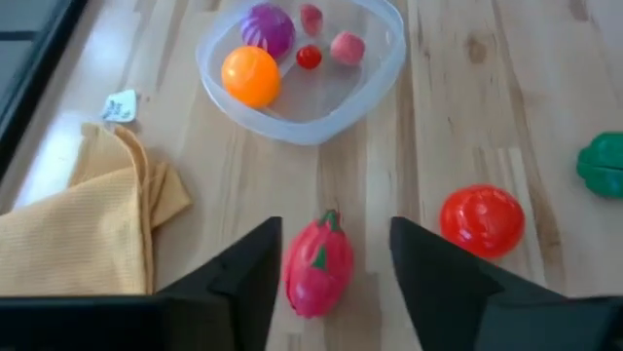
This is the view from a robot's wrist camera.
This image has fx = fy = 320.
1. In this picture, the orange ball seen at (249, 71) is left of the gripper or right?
Left for the orange ball seen at (249, 71).
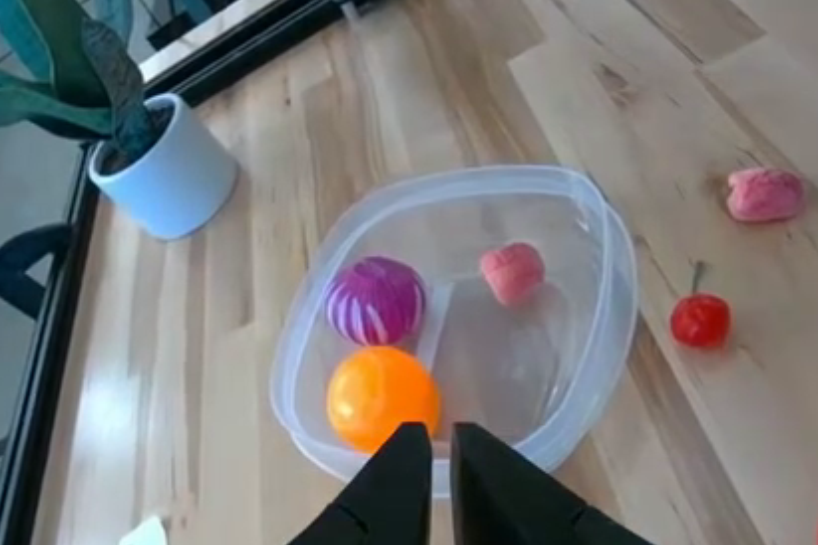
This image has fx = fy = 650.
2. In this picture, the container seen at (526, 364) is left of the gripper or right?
Right for the container seen at (526, 364).
